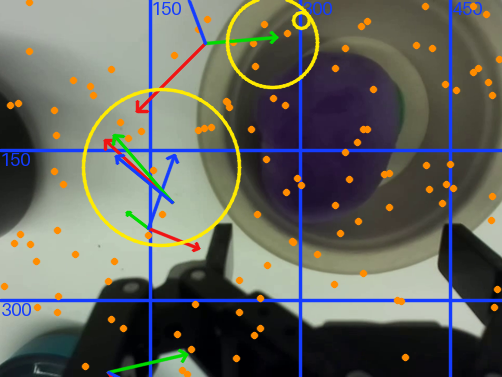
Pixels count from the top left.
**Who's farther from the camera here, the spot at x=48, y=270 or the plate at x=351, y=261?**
the spot at x=48, y=270

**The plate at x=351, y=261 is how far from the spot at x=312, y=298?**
6.6 centimetres

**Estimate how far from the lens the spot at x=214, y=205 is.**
24.0 centimetres

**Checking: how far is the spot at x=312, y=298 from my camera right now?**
25.2 centimetres

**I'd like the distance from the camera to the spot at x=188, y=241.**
24.9 centimetres

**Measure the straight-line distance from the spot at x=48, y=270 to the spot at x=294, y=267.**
16.7 centimetres

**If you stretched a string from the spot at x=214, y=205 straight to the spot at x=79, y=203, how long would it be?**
8.7 centimetres

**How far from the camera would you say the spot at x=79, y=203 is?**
24.8 centimetres

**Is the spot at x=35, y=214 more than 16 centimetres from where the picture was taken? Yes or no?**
yes

